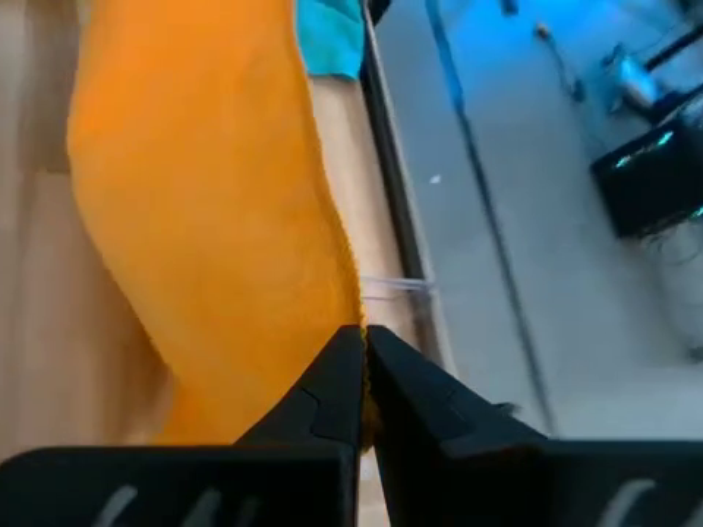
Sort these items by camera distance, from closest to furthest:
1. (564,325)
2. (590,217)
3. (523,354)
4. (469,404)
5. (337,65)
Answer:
(469,404)
(337,65)
(523,354)
(564,325)
(590,217)

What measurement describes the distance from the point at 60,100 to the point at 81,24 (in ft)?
0.291

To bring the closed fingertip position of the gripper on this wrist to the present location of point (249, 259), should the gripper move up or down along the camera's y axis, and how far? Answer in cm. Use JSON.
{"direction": "up", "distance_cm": 2.0}

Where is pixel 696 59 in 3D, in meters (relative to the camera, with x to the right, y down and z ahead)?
(2.169, -1.290, 3.110)

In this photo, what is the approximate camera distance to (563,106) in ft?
9.723

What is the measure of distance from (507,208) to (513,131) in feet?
1.821

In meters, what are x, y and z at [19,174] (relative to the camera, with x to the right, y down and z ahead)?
(-0.256, -0.068, 0.348)

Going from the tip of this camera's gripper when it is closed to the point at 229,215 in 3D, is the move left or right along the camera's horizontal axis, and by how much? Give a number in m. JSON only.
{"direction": "left", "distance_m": 0.040}

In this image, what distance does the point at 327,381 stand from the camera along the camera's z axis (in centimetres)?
7.5

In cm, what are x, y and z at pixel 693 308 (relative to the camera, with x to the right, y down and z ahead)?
(195.0, 25.6, 281.5)

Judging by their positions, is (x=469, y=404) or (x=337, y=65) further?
(x=337, y=65)

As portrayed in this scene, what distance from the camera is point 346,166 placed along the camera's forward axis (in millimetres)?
547

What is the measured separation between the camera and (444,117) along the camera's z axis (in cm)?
229.9

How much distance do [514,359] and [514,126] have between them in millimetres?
1336

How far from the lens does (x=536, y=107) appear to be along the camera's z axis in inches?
110.39

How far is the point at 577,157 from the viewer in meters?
2.825

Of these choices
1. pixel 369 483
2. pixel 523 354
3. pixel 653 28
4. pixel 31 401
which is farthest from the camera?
pixel 653 28

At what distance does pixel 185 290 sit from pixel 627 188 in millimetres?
3054

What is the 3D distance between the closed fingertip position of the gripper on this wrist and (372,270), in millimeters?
405

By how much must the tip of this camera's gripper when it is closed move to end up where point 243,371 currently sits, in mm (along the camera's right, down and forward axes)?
(-36, 14, 31)

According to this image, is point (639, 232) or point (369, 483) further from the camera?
point (639, 232)

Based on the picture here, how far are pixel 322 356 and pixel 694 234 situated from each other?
143.47 inches

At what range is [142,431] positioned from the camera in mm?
337

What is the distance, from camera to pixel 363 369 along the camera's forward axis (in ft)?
0.273

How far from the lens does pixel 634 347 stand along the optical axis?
241.3cm

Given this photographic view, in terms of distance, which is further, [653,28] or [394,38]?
[653,28]

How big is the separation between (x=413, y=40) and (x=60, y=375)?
2.491 metres
